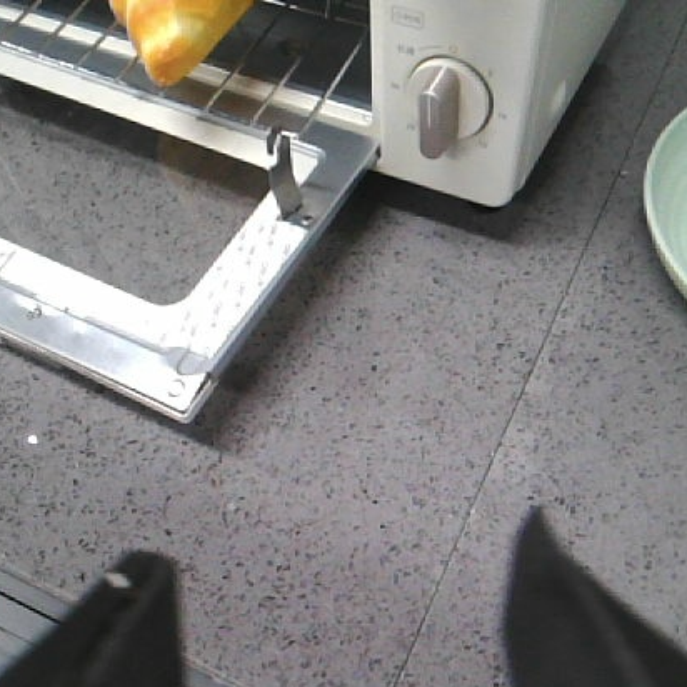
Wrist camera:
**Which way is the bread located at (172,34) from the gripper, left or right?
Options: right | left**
left

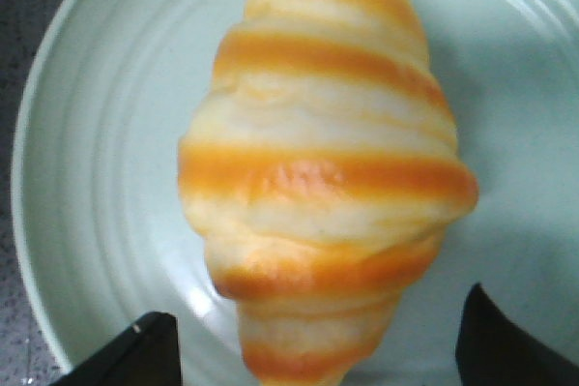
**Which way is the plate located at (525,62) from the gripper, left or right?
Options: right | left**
right

